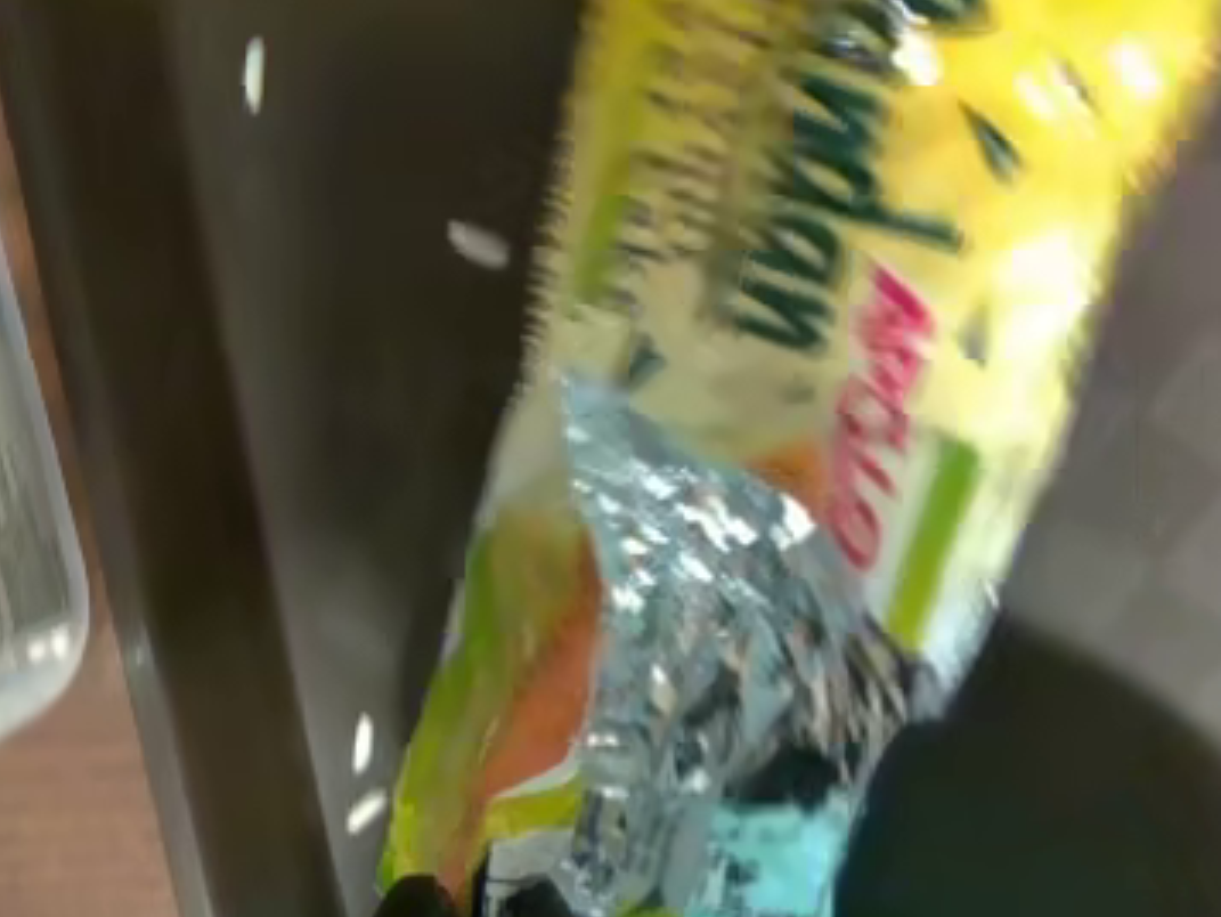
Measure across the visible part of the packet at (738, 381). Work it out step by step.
Actual span ≈ 4.7 cm
Endpoints: (534, 331), (1052, 458)
Apparent span = √((1052 - 534)² + (458 - 331)²) = 533 px
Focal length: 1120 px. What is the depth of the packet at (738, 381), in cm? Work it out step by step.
Depth = focal length × actual span / apparent span = 1120 × 4.7 / 533 = 9.9 cm
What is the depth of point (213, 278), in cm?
13.2
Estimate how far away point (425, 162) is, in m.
0.13
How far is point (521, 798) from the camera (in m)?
0.10
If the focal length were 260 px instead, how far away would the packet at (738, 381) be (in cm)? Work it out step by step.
Depth = focal length × actual span / apparent span = 260 × 4.7 / 533 = 2.3 cm
